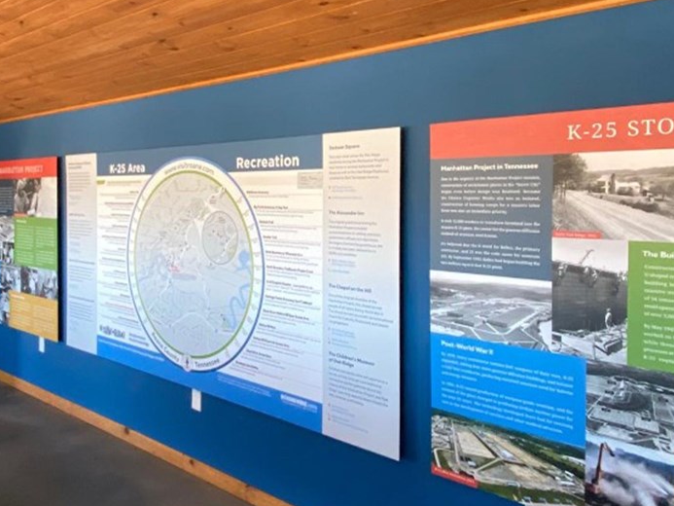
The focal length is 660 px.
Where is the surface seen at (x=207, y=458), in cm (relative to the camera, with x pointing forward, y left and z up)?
(385, 80, -125)

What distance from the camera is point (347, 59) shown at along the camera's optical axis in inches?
124

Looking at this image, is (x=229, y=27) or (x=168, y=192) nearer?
(x=229, y=27)

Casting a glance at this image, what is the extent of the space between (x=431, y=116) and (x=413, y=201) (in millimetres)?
362

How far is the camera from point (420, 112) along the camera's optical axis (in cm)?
291

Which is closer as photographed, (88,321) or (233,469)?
(233,469)

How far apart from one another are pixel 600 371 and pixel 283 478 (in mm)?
1759

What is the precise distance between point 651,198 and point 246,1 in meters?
1.67

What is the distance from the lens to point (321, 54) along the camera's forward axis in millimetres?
3181

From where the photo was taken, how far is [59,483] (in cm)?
371

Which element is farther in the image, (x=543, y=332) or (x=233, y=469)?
(x=233, y=469)

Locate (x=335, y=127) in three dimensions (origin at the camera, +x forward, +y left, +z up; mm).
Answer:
(3186, 32, 588)

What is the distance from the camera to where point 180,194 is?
12.7ft

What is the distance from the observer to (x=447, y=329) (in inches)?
110

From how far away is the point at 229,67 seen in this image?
3.51m

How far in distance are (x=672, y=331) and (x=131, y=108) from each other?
3.36 metres

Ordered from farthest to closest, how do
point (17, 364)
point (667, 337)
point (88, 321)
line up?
point (17, 364) → point (88, 321) → point (667, 337)

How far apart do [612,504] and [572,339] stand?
1.91 ft

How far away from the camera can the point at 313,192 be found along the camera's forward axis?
324 centimetres

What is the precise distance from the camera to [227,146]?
11.9 feet

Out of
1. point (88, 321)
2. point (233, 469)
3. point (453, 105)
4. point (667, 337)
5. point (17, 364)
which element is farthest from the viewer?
point (17, 364)

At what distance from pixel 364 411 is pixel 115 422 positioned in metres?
2.32

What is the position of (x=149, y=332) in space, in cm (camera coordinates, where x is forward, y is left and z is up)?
(410, 123, -51)
